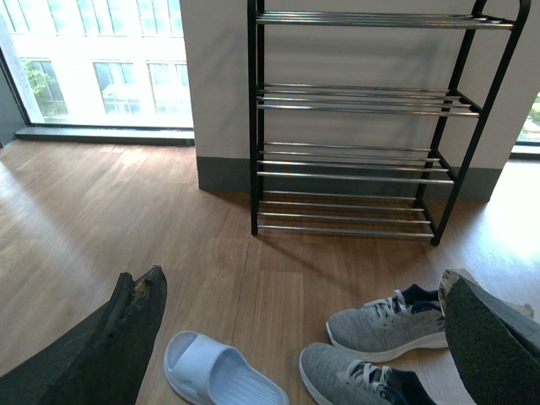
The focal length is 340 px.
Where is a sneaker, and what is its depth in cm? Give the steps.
Pixel: (377, 331)
Edge pixels: (379, 300), (393, 358)
Span in pixels = sqrt((393 - 379)^2 + (358 - 300)^2) = 60 px
Physical span: about 10.1 cm
Distance from the camera = focal length * physical span / span in pixels = 340 * 10.1 / 60 = 57.2 cm
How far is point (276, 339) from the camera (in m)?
0.644
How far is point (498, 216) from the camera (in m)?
0.974
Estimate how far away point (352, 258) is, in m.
0.832
